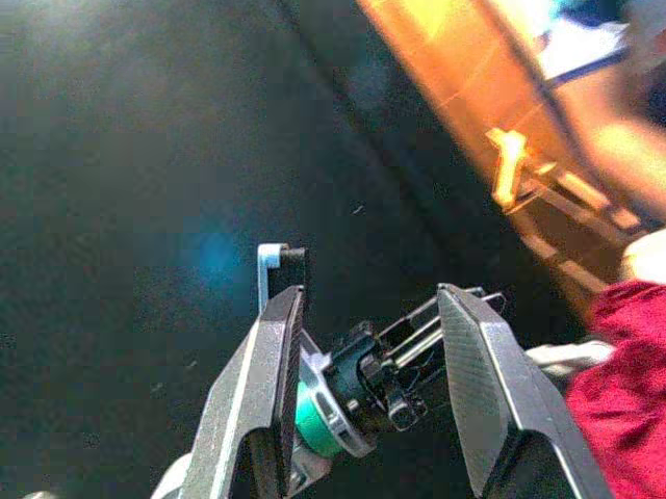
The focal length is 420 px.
From the viewpoint of this shot, is pixel [248, 446] under 0.08 m away? Return a boolean.
Answer: true
Less than 0.045 m between the lens and pixel [456, 313]? Return a boolean.
Answer: false
Pixel [251, 388]: more than 0.11 m from the lens or not? Return a boolean.
Answer: false
Say which is nearer to the lens: pixel [624, 115] or pixel [546, 410].
Answer: pixel [546, 410]
So how far is pixel [251, 388] from pixel [507, 469]?
Answer: about 0.047 m
